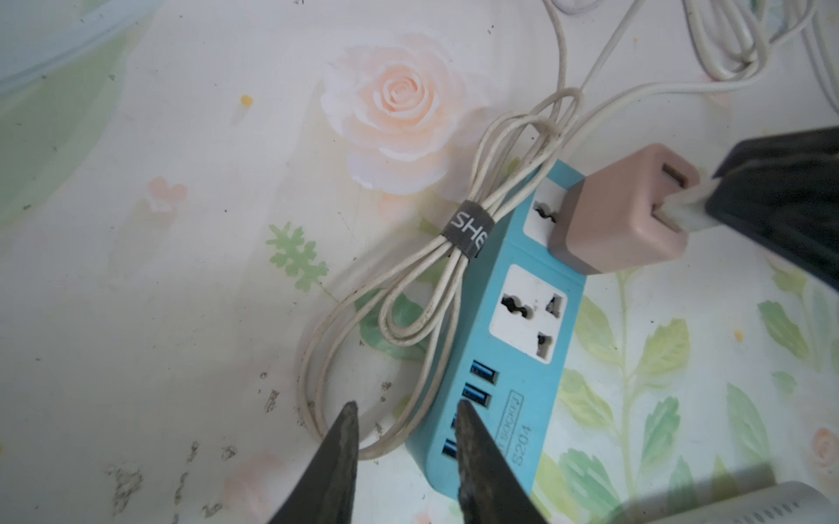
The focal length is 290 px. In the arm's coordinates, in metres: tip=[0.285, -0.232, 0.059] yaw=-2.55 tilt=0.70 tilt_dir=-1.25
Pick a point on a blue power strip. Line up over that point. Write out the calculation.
Blue power strip: at (522, 290)
Where the gripper would land: (387, 384)
Offset right in the picture: about 0.060 m
Offset up in the picture: about 0.042 m
Picture right, in the arm's axes = (cos(yaw), sin(yaw)) = (cos(-2.55), sin(-2.55)) = (-0.830, -0.558)
Picture up, in the arm's axes = (-sin(yaw), cos(yaw)) = (0.558, -0.830)
Move = offset right * picture right + offset up * picture up = 0.060 * (-0.830, -0.558) + 0.042 * (0.558, -0.830) = (-0.026, -0.068) m
New position = tip + move = (0.285, -0.232) + (-0.026, -0.068) = (0.259, -0.300) m
Distance to move = sqrt((-0.026)^2 + (-0.068)^2) = 0.073 m
Already lined up (within 0.02 m)? 0.073 >= 0.02, so no
